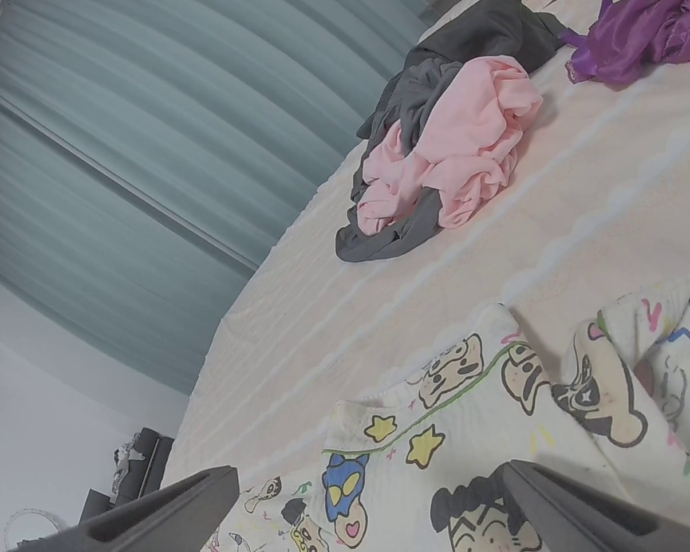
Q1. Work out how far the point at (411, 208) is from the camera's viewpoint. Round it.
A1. about 12in

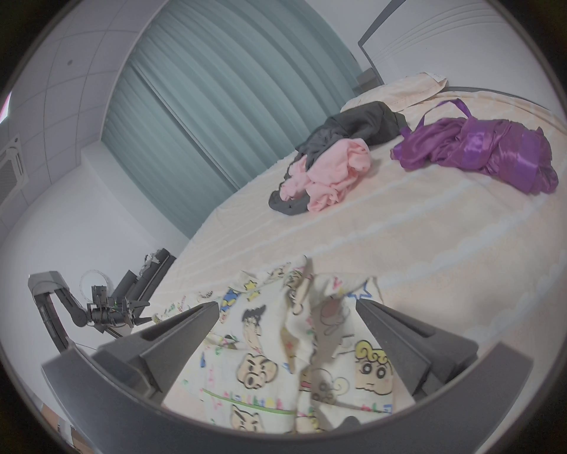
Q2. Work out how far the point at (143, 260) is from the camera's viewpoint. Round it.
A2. about 77in

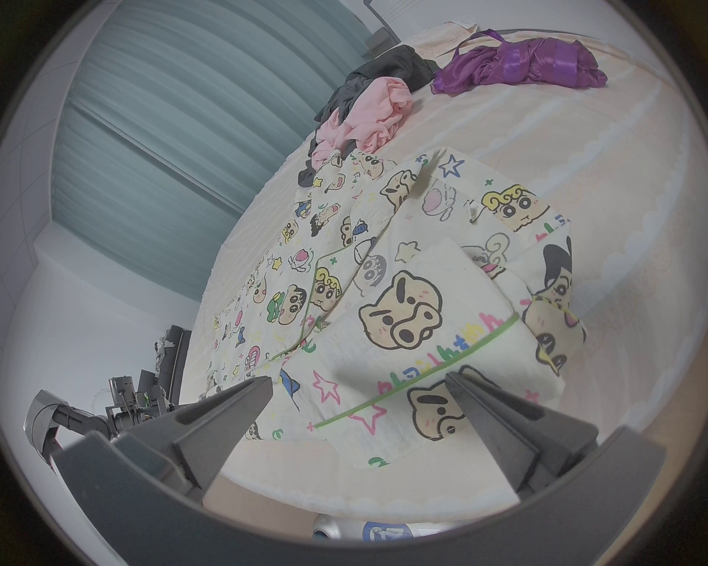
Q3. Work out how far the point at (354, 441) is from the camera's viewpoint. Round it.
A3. about 4in

